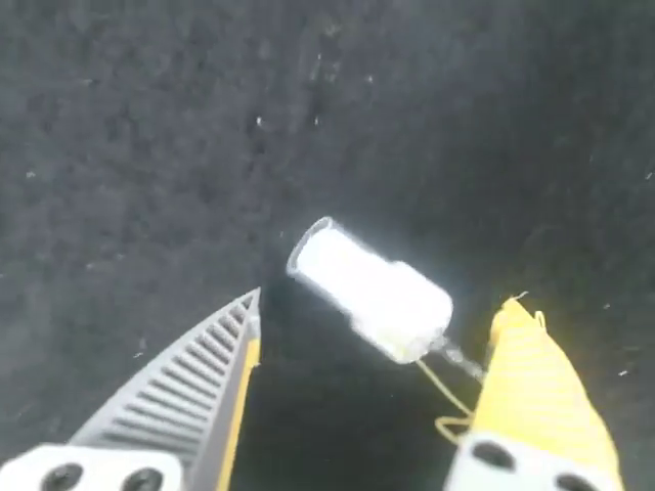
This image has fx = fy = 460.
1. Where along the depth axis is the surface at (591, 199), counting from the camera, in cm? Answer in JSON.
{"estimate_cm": 15}
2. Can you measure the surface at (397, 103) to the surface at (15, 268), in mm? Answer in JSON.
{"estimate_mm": 120}
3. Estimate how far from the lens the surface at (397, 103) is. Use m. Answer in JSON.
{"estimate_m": 0.14}
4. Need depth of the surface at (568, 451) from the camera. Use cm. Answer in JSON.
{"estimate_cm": 8}
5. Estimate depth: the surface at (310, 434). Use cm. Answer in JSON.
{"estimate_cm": 16}
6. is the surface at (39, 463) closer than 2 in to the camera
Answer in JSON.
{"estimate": false}
